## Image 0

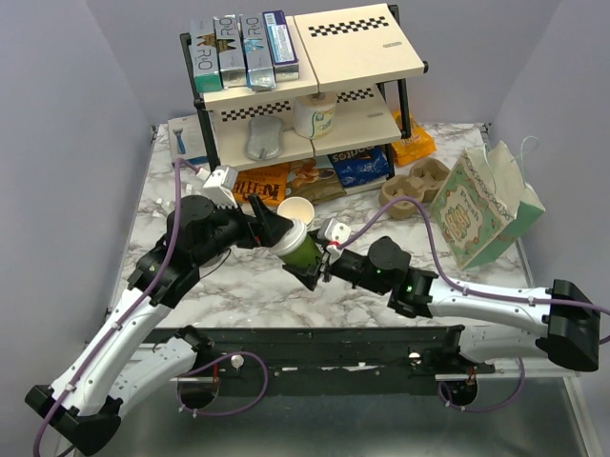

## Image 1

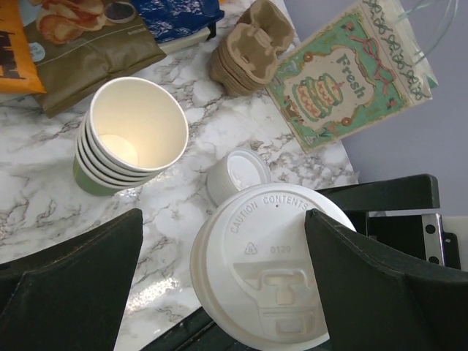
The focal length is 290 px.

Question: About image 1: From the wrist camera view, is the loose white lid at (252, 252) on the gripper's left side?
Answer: Nope.

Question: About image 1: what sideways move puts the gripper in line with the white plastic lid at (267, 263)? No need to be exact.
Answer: Right 2 cm.

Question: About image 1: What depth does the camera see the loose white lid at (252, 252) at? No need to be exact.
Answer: 16 cm.

